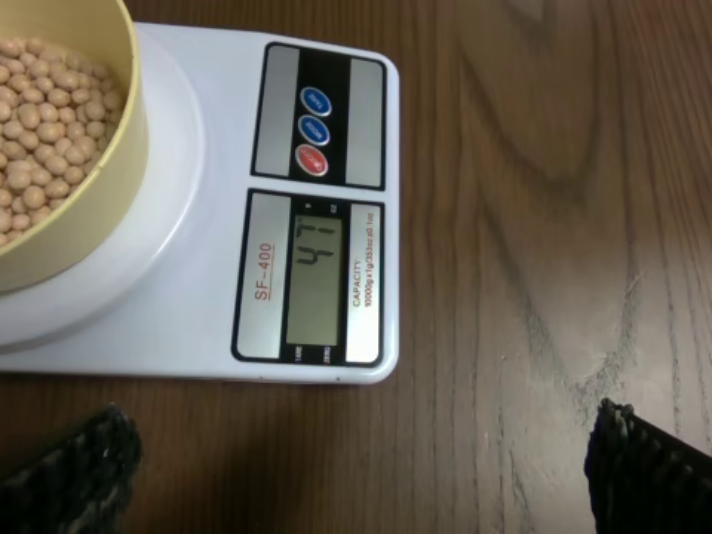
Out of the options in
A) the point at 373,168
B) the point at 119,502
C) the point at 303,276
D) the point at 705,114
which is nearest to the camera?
the point at 119,502

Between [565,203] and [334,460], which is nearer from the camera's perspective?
[334,460]

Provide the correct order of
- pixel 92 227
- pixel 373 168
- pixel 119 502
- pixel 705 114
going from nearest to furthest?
pixel 119 502
pixel 92 227
pixel 373 168
pixel 705 114

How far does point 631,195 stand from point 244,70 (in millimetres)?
191

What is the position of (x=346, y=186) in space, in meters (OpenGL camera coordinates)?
(-0.004, 0.034, -0.203)

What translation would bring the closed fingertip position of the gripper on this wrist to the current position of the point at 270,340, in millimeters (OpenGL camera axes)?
(-32, 7, -81)

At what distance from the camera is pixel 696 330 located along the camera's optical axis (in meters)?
0.211

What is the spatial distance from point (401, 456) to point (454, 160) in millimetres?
135

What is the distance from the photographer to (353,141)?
210mm

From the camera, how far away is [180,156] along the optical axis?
0.587ft

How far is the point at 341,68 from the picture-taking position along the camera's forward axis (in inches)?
8.65

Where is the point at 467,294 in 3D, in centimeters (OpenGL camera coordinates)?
(4.9, -1.2, -20.9)

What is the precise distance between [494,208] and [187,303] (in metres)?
0.140

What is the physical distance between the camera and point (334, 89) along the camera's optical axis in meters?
0.216

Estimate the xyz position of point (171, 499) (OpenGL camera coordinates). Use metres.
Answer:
(-0.067, -0.085, -0.176)

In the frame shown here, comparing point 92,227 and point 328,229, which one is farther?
point 328,229

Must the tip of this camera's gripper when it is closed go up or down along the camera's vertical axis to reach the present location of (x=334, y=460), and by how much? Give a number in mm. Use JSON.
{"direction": "down", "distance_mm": 40}

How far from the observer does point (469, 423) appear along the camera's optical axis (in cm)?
19.2

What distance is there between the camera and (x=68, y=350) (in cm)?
16.7

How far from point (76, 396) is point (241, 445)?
2.59 inches

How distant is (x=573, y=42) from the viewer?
26.0 centimetres

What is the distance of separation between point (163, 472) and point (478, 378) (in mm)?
127

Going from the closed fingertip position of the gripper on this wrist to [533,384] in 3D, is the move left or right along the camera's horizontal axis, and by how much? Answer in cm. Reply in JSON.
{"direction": "right", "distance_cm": 7.2}

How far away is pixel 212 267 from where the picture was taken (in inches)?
7.13

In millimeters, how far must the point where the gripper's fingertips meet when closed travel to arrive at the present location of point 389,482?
101

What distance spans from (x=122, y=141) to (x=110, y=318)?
6.8 cm

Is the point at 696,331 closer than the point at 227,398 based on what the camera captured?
No
